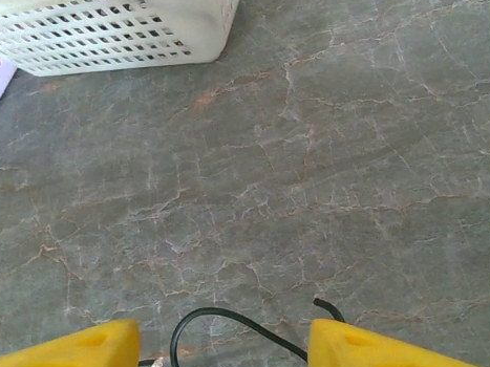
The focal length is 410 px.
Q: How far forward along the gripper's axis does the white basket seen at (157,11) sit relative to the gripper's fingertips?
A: 192 millimetres.
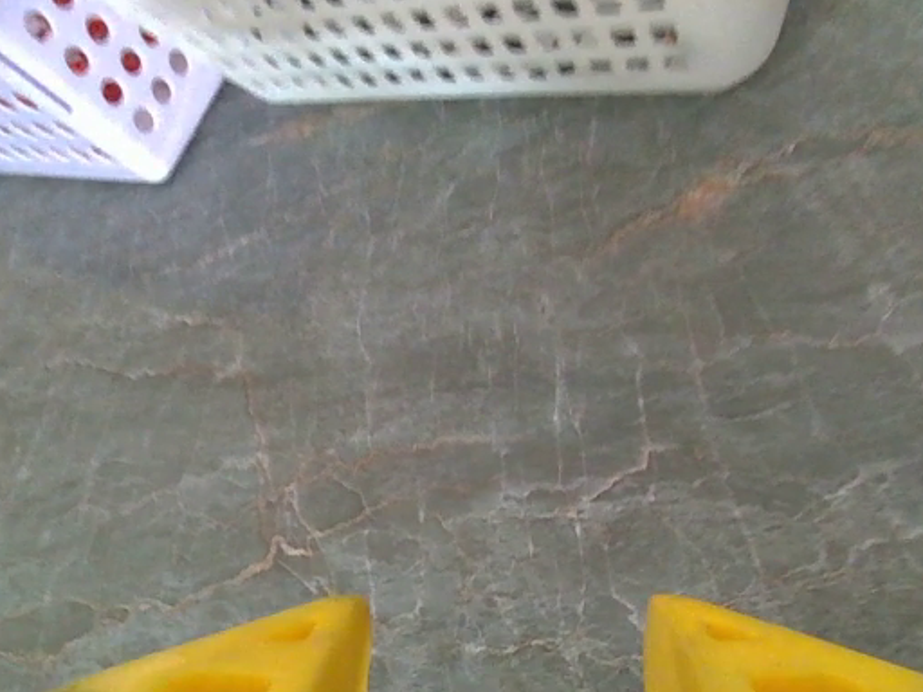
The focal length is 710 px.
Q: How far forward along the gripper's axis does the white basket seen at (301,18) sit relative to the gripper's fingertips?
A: 153 millimetres.
